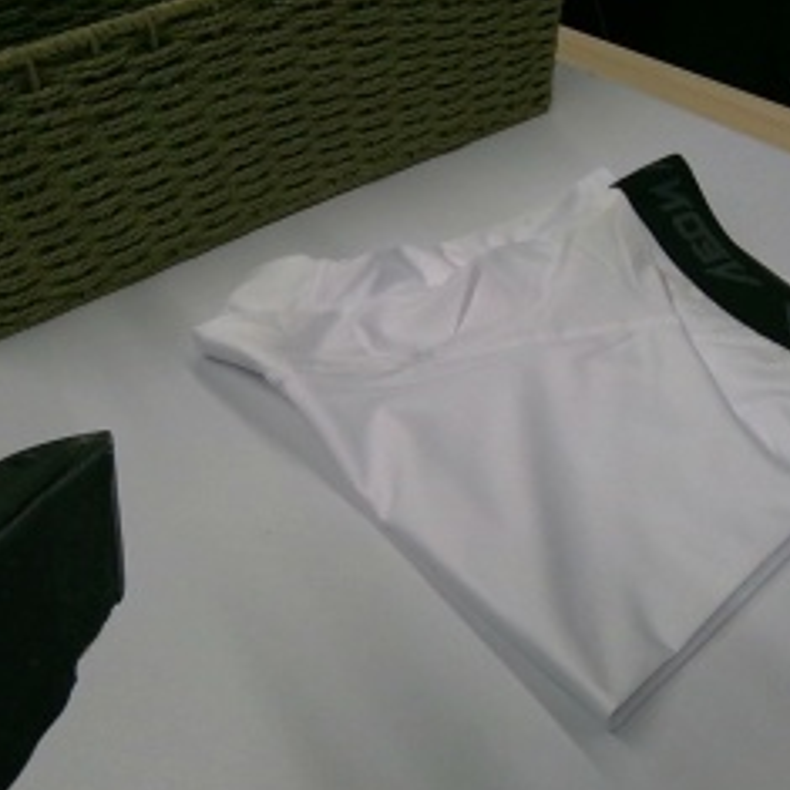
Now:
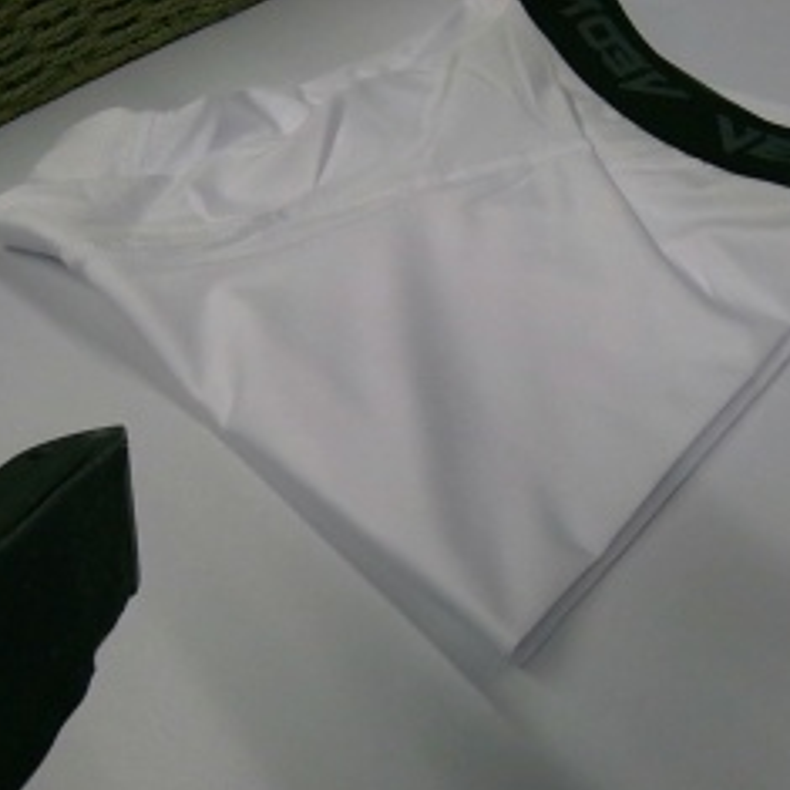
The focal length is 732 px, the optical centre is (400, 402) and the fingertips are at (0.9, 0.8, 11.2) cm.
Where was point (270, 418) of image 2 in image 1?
[421, 517]
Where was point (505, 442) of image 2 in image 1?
[605, 553]
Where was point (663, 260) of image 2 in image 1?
[736, 420]
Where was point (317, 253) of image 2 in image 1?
[458, 389]
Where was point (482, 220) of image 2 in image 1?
[590, 373]
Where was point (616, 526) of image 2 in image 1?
[692, 628]
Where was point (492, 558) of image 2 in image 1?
[593, 644]
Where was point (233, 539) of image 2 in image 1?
[388, 609]
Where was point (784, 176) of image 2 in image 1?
out of view
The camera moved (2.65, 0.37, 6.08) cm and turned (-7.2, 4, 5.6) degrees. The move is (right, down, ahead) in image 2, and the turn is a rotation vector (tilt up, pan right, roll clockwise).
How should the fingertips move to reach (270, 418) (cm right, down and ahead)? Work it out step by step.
Match in image 1: (421, 517)
Lens distortion: small
Corrected for the turn = (421, 517) rotated by (7.2, -4, -5.6) degrees = (376, 424)
Parallax in x = 376 − 270 = 106 px
Pixels from centre = 376 − 400 = -24 px
Depth = (focal length × move right − pixels from centre × move ahead) ÷ parallax = (732 × 2.65 − (-24) × 6.08) ÷ 106 = (1939.8 − (-145.92)) ÷ 106 = 2085.72 ÷ 106 = 19.7 cm
Right of the camera = (x − centre x) × depth ÷ focal length = (270 − 400) × 19.7 ÷ 732 = -3.5 cm
Down from the camera = (y − centre y) × depth ÷ focal length = (418 − 402) × 19.7 ÷ 732 = 0.4 cm
From the fingertips = (right, down, depth) − fingertips = (-3.5, 0.4, 19.7) − (0.9, 0.8, 11.2) = (-4.4, -0.4, 8.5) cm
Between the fingers? no
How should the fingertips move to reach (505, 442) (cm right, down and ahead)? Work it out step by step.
Match in image 1: (605, 553)
Lens distortion: small
Corrected for the turn = (605, 553) rotated by (7.2, -4, -5.6) degrees = (557, 440)
Parallax in x = 557 − 505 = 52 px
Pixels from centre = 557 − 400 = 157 px
Depth = (focal length × move right − pixels from centre × move ahead) ÷ parallax = (732 × 2.65 − 157 × 6.08) ÷ 52 = (1939.8 − 954.56) ÷ 52 = 985.24 ÷ 52 = 18.9 cm
Right of the camera = (x − centre x) × depth ÷ focal length = (505 − 400) × 18.9 ÷ 732 = 2.7 cm
Down from the camera = (y − centre y) × depth ÷ focal length = (442 − 402) × 18.9 ÷ 732 = 1.0 cm
From the fingertips = (right, down, depth) − fingertips = (2.7, 1.0, 18.9) − (0.9, 0.8, 11.2) = (1.8, 0.2, 7.7) cm
Between the fingers? no
